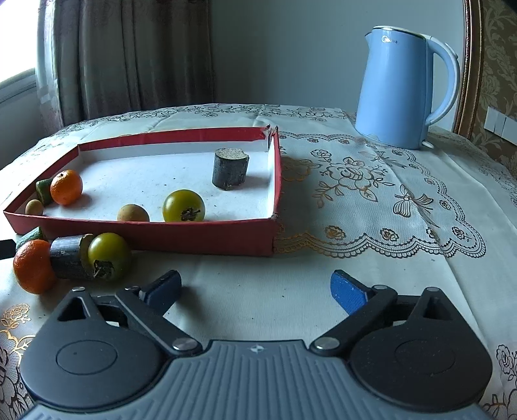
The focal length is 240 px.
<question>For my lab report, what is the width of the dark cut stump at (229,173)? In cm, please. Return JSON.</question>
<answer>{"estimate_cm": 3.4}</answer>
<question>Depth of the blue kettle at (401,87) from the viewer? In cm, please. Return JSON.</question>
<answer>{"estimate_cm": 32.5}</answer>
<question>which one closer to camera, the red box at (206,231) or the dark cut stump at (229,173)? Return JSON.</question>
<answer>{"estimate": "red box"}</answer>
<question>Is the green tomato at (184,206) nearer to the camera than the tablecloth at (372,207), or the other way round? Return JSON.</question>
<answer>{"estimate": "green tomato"}</answer>
